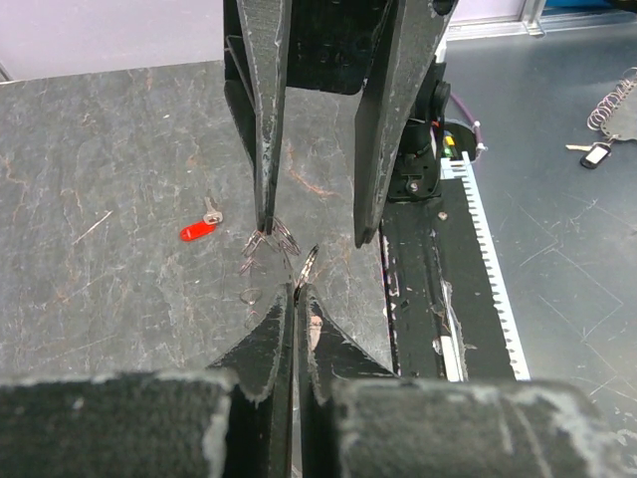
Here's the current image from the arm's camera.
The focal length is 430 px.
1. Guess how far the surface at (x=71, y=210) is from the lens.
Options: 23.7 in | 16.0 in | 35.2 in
23.7 in
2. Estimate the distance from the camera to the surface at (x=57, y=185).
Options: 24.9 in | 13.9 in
24.9 in
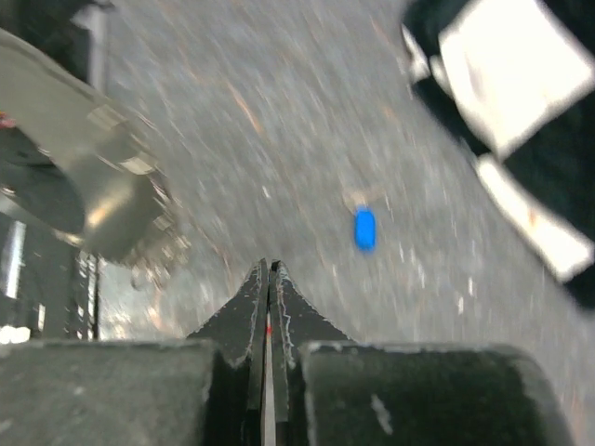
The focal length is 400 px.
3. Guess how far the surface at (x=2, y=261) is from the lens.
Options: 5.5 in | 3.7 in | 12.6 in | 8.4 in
12.6 in
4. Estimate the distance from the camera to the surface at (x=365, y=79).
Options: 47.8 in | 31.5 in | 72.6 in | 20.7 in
20.7 in
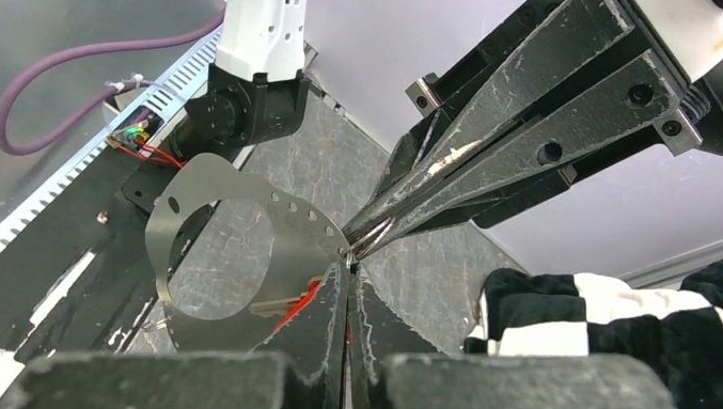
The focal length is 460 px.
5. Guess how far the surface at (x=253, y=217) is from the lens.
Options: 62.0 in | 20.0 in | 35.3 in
20.0 in
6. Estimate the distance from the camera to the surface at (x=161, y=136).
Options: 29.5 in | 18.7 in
18.7 in
